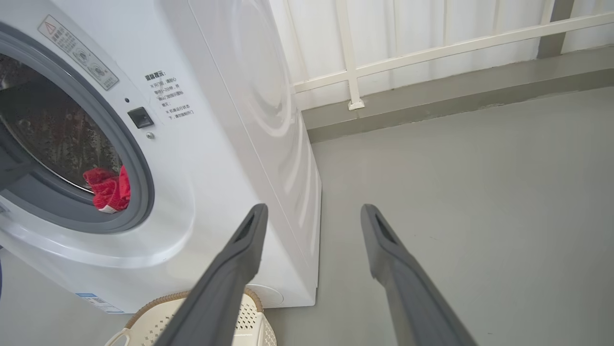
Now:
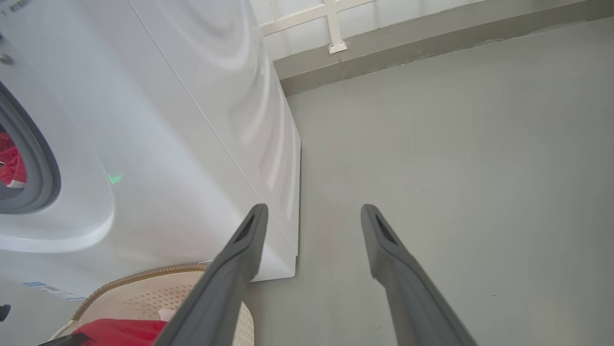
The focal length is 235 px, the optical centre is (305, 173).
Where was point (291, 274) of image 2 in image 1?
[312, 302]
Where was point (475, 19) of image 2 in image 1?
[478, 86]
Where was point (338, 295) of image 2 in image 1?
[353, 325]
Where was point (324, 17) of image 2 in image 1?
[346, 81]
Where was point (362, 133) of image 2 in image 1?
[377, 181]
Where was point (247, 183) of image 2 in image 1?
[286, 222]
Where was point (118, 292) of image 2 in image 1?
[165, 307]
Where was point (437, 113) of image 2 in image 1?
[444, 167]
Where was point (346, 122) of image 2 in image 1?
[362, 170]
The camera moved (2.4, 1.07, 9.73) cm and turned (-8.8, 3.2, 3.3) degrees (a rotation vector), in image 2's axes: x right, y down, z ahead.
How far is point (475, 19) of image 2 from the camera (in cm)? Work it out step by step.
Same point in image 1: (478, 86)
Lens distortion: too large to triangulate
Estimated depth ≈ 74.7 cm
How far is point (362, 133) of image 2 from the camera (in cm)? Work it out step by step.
Same point in image 1: (377, 181)
Lens distortion: small
Corrected for the turn = (377, 181) rotated by (8.8, -3.2, -3.3) degrees = (363, 141)
Parallax in y = 141 - 133 = 8 px, too small to triangulate
Estimated depth ≈ 65.9 cm
